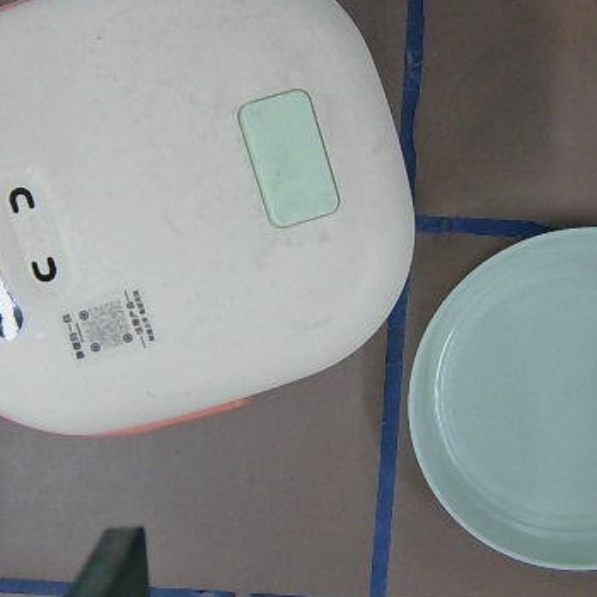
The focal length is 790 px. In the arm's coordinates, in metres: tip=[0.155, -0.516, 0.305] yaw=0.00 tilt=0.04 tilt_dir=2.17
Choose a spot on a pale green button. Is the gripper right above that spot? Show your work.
Pale green button: at (284, 142)
Going straight down, the gripper lands at: (359, 319)
Offset right in the picture ≈ -0.028 m
Offset up in the picture ≈ 0.091 m
Picture right, in the arm's axes = (cos(yaw), sin(yaw)) = (cos(0.00), sin(0.00)) = (1.000, 0.000)
Picture up, in the arm's axes = (-sin(yaw), cos(yaw)) = (0.000, 1.000)
Move = offset right × picture right + offset up × picture up = -0.028 × (1.000, 0.000) + 0.091 × (0.000, 1.000) = (-0.028, 0.091) m
New position = tip + move = (0.155, -0.516) + (-0.028, 0.091) = (0.127, -0.425) m
Length of the move = √((-0.028)² + 0.091²) = 0.095 m
Lined up (within 0.02 m)? 0.095 ≥ 0.02, so no
